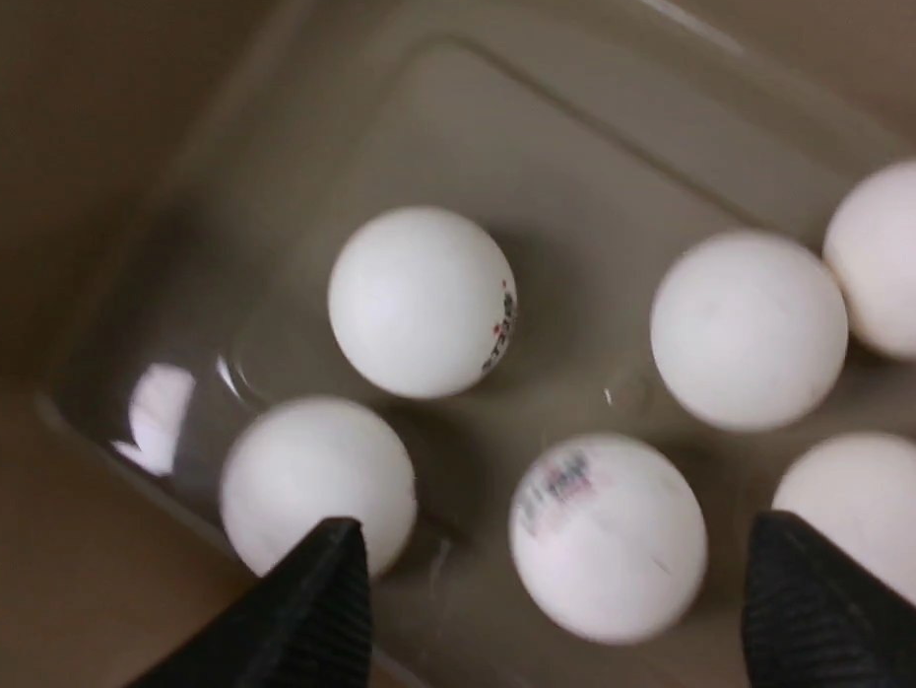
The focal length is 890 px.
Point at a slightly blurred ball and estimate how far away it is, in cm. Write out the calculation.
Position in the image: (606, 536)
Edges: (560, 444), (656, 636)
Apparent span = √((656 − 560)² + (636 − 444)²) = 215 px
Real span ≈ 4.1 cm
Depth = focal length × real span / apparent span = 890 × 4.1 / 215 = 17.0 cm
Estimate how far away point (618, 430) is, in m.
0.213
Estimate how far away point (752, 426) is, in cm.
18.3
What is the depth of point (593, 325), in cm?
21.5
